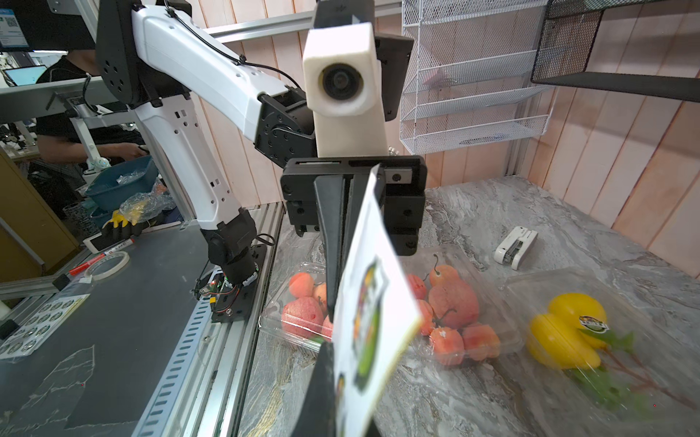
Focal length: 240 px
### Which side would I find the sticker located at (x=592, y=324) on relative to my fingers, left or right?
right

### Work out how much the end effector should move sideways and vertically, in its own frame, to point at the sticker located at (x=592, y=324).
right 299 millimetres, then down 146 millimetres

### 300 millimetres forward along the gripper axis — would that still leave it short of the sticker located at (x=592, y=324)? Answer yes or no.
no

